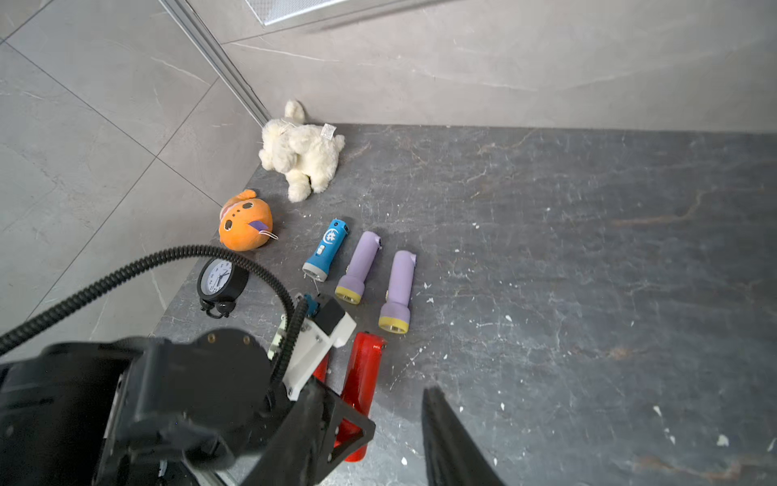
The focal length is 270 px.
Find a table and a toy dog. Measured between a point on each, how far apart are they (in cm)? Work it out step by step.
Table: at (588, 252), depth ≈ 37.9 cm
Toy dog: at (300, 152), depth ≈ 57.6 cm
Difference across the image ≈ 49.4 cm
Depth difference = 57.6 - 37.9 = 19.7 cm
Total distance = sqrt(difference across the image^2 + depth difference^2) = sqrt(49.4^2 + 19.7^2) = 53.2 cm
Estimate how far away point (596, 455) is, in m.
0.293
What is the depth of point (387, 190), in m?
0.564
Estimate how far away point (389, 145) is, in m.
0.620
